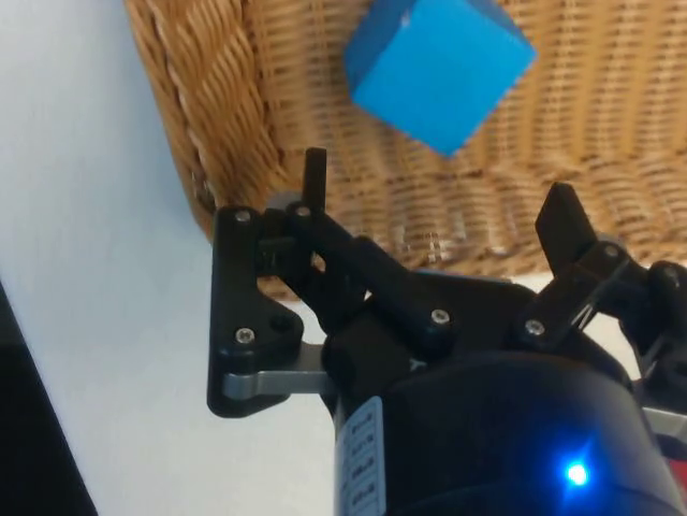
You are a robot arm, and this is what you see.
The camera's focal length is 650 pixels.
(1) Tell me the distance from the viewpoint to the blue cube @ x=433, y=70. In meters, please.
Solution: 0.234 m
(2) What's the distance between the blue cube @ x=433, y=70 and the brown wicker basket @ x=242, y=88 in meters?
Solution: 0.088 m
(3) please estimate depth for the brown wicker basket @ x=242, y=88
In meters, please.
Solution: 0.279 m
